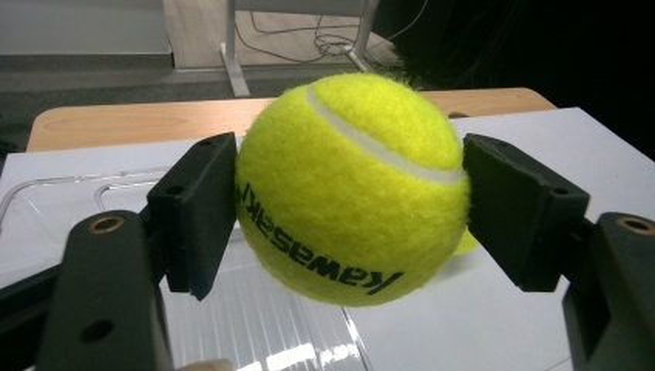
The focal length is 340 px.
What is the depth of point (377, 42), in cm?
222.1
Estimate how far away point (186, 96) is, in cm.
154.2
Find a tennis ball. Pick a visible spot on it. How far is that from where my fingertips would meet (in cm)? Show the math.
Where the fingertips would meet: pixel (342, 171), depth ~ 10.8 cm
Tennis ball: pixel (351, 189), depth ~ 8.1 cm
Ahead = object depth - fingertip depth = 8.1 - 10.8 = -2.7 cm
Right of the fingertips ~ 0.1 cm
Down from the fingertips ~ 0.6 cm
Total distance = sqrt(ahead**2 + right**2 + down**2) = sqrt((-2.7)**2 + 0.1**2 + 0.6**2) = 2.8 cm
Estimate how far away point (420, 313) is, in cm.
26.3
